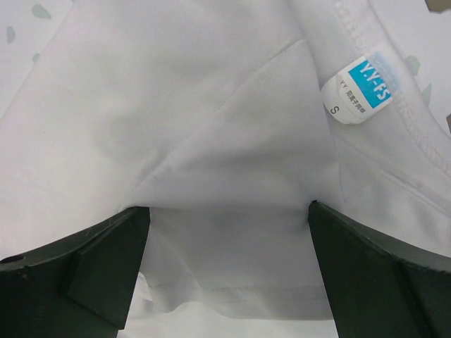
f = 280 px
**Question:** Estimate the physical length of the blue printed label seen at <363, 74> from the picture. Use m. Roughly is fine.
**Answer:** 0.02

